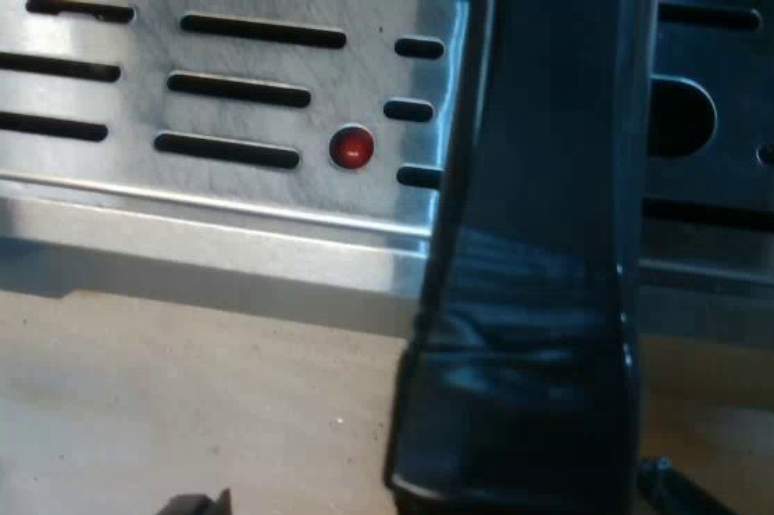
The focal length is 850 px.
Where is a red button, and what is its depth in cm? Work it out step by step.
Position in the image: (353, 142)
Opposite edges: (330, 147), (373, 147)
Apparent span = 373 - 330 = 43 px
Physical span: about 1.0 cm
Distance = focal length * physical span / apparent span = 850 * 1.0 / 43 = 19.8 cm
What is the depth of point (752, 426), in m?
0.24
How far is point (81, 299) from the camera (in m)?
0.27
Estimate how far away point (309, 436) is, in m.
0.25
